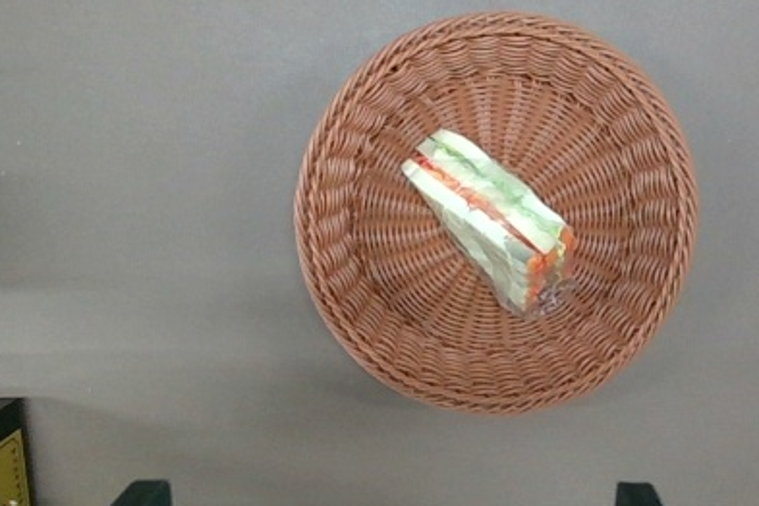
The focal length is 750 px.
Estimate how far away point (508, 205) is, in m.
0.498
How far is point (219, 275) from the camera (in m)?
0.601
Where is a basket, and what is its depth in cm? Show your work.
Location: (360, 265)
Edge pixels: (299, 173), (691, 251)
Apparent size = sqrt((691 - 299)^2 + (251 - 173)^2) = 400 px
Actual size: about 29.3 cm
Depth = focal length * actual size / apparent size = 750 * 29.3 / 400 = 54.9 cm
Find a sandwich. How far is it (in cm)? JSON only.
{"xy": [493, 217], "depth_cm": 50.1}
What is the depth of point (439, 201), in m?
0.540
